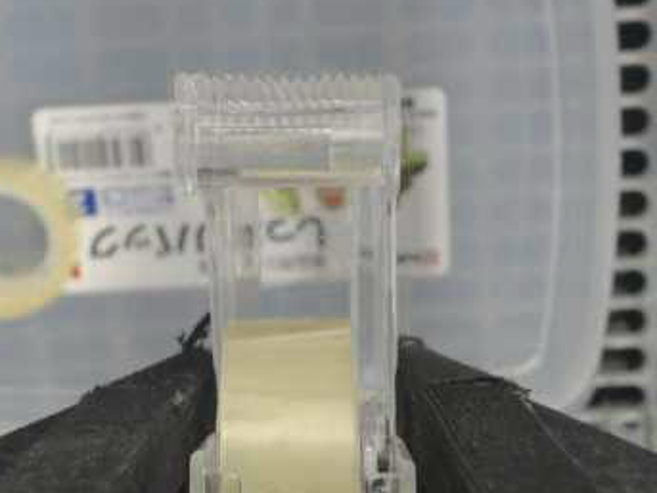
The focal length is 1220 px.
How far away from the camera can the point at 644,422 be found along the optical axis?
0.442 metres

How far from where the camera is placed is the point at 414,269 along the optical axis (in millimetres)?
352

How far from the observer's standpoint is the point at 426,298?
35.4 centimetres

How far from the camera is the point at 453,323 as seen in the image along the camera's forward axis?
0.357 metres

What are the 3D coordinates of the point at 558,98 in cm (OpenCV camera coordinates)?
(6.4, -4.1, 34.0)

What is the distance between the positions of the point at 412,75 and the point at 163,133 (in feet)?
0.232

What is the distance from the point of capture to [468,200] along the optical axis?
347mm

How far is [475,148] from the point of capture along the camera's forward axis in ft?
1.126

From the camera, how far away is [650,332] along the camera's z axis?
0.435 m

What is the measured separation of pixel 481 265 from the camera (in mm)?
352

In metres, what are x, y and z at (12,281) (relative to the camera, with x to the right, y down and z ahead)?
(-0.090, 0.010, 0.346)

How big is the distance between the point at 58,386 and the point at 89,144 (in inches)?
2.89

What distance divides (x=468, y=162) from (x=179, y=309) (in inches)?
3.68

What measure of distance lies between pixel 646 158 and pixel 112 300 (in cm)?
19.2

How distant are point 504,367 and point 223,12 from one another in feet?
0.427

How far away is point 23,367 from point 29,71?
0.284 ft

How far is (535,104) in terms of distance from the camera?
1.117 feet

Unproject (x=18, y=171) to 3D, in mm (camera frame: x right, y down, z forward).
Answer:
(-85, -20, 335)
